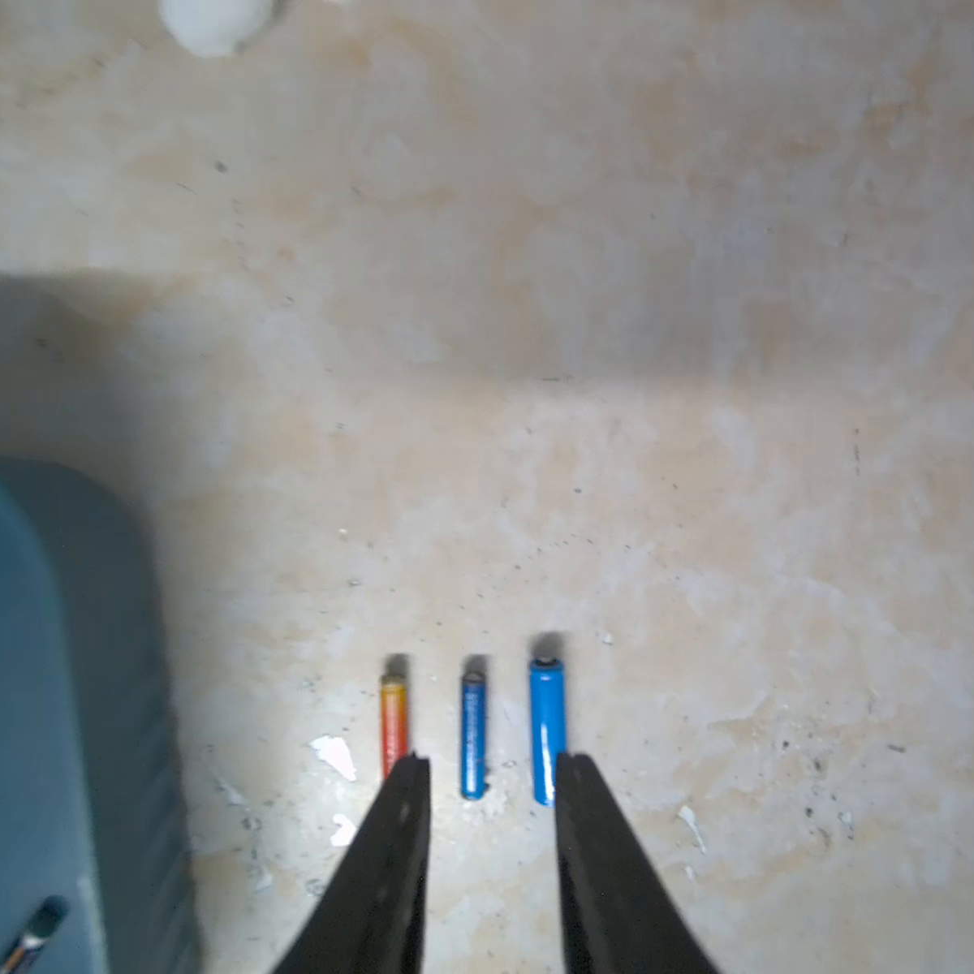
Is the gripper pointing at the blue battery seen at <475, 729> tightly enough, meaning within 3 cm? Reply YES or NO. NO
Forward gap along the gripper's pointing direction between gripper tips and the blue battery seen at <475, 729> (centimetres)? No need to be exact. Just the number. 8
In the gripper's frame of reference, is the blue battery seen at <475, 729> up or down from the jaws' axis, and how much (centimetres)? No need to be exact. down 8
